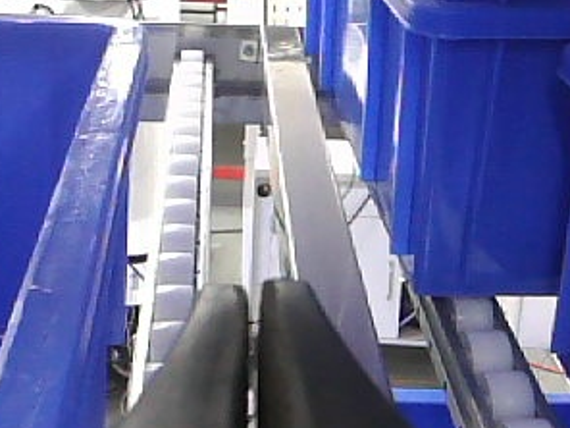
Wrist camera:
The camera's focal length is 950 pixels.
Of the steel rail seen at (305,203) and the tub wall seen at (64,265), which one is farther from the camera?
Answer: the steel rail
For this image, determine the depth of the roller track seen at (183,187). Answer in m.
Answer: 0.684 m
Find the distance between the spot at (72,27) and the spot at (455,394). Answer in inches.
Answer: 11.3 in
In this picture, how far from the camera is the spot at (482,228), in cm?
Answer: 53.2 cm
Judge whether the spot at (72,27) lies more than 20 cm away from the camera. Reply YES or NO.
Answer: YES
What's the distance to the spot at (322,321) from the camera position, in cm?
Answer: 10.9 cm
